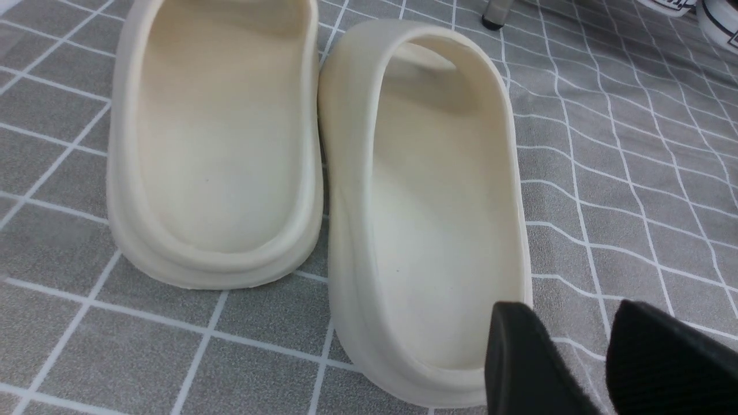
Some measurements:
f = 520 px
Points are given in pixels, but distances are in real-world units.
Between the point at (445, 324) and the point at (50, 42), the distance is 27 cm.
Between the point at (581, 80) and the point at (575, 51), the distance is 6 cm.
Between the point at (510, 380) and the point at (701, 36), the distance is 77 cm.
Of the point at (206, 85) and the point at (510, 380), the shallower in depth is the point at (510, 380).
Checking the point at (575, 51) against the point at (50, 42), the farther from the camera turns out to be the point at (575, 51).
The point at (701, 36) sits 68 cm from the camera.
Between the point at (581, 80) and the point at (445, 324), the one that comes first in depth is the point at (445, 324).
